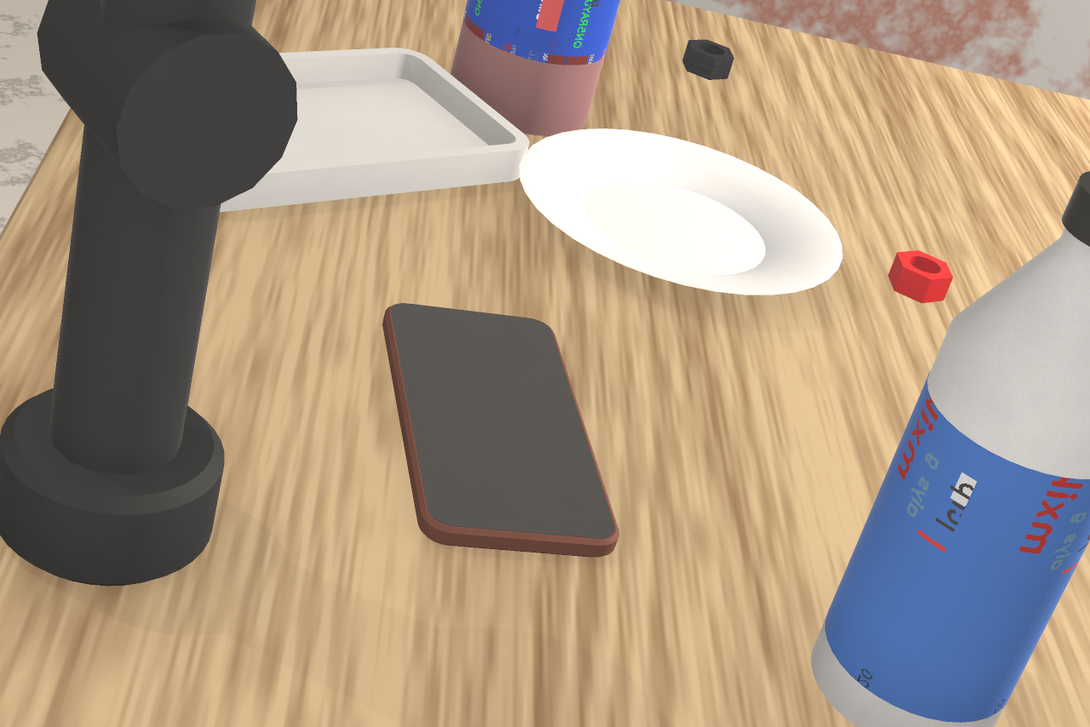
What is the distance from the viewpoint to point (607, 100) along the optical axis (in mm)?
963

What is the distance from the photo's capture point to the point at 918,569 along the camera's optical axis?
0.535 m

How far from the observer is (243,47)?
0.455m

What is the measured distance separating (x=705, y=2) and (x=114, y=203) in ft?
2.814

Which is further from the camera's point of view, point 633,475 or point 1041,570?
point 633,475

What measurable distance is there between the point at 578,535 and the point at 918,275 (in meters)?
0.306

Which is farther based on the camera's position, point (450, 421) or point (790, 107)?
point (790, 107)

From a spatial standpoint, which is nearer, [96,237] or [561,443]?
[96,237]

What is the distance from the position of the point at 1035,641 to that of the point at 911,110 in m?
0.573

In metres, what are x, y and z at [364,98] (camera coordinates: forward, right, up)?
(0.880, -0.090, 0.133)

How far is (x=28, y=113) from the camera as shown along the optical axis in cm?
265.3

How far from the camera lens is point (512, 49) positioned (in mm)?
876

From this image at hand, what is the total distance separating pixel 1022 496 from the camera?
510 mm

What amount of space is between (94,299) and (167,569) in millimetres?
93

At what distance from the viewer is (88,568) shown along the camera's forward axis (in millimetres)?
527

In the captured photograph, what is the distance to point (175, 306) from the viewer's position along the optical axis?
502mm

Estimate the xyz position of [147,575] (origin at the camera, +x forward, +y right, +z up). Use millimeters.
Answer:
(536, -121, -65)
